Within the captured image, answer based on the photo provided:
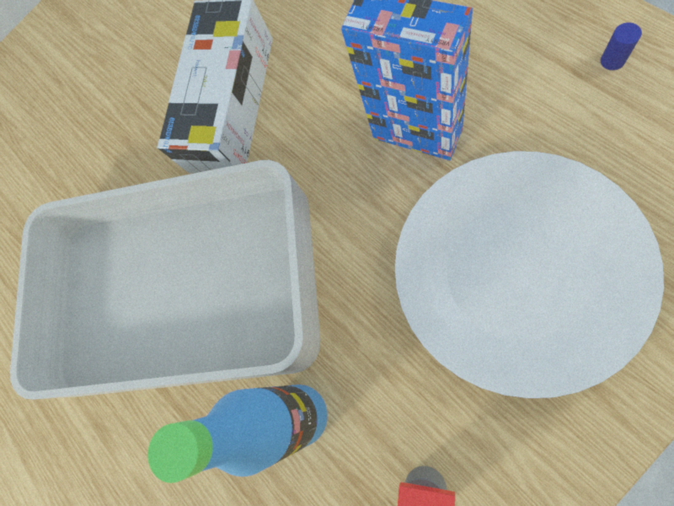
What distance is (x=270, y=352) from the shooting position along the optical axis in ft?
1.60

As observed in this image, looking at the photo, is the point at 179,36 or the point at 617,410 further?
the point at 179,36

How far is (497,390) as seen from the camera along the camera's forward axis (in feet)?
1.35

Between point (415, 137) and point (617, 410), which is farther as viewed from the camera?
point (415, 137)

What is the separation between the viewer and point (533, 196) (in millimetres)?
463

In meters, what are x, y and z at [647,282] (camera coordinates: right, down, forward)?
(0.276, 0.026, 0.411)

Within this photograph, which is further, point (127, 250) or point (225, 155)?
point (127, 250)

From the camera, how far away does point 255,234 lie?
1.722ft

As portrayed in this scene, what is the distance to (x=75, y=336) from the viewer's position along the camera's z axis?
1.783 feet

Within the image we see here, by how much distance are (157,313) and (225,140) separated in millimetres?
210

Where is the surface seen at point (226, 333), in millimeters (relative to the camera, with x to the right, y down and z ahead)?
(-121, 88, 503)

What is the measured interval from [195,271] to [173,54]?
1.004 ft

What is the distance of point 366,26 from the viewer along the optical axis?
1.151 ft

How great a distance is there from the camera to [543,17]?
1.695ft

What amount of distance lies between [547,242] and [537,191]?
0.05 m

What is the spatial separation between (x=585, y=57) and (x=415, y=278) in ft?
0.99

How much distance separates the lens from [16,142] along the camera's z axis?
0.64 metres
